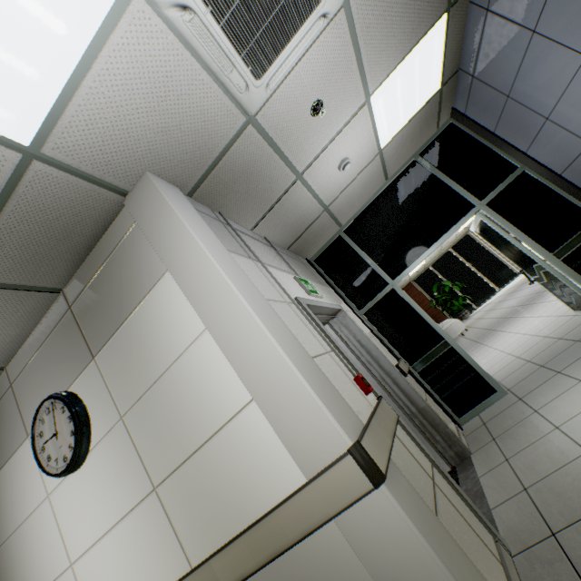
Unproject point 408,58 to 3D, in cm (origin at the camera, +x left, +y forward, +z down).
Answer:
(-115, 285, -227)

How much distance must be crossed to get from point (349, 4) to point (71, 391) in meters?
3.48

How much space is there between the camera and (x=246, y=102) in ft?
6.82

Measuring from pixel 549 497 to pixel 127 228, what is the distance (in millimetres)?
3442

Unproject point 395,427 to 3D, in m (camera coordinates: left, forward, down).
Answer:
(-0.67, 1.84, 0.87)

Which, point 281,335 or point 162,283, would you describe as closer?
point 281,335

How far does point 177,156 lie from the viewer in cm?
211

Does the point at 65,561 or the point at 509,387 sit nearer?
the point at 65,561

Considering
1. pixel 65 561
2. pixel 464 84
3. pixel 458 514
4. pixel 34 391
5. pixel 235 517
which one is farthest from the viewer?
pixel 464 84

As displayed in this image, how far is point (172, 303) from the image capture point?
186 centimetres

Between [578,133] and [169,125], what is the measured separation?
3.93 metres

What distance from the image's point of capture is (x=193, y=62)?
5.67 ft

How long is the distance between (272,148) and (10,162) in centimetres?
183

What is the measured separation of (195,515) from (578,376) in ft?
12.1

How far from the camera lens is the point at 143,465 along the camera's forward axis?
1834mm

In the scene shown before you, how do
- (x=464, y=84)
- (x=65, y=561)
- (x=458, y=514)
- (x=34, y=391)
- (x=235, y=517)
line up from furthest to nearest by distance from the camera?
1. (x=464, y=84)
2. (x=34, y=391)
3. (x=65, y=561)
4. (x=458, y=514)
5. (x=235, y=517)

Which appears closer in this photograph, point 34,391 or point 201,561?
point 201,561

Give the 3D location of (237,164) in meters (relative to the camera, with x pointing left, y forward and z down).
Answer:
(0.46, 2.51, -1.09)

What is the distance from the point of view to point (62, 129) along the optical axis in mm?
1575

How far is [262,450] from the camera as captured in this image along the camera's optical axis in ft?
4.98

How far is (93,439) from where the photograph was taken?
2041mm

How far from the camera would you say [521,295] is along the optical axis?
9.14 m

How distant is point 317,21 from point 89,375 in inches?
116
